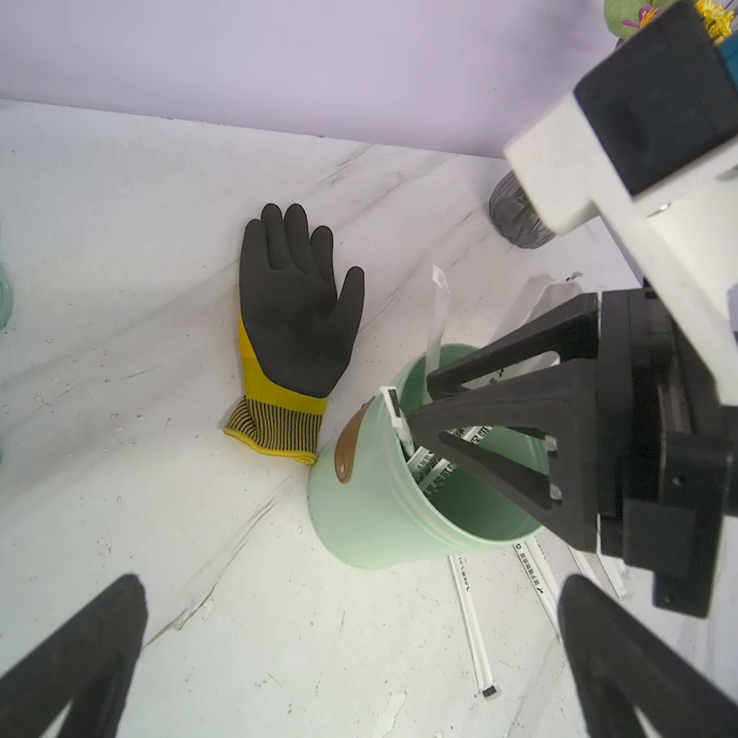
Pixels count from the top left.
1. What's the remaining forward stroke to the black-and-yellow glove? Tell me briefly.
28.3 cm more.
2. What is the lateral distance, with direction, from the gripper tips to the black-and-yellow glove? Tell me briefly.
Probably 5.1 cm left.
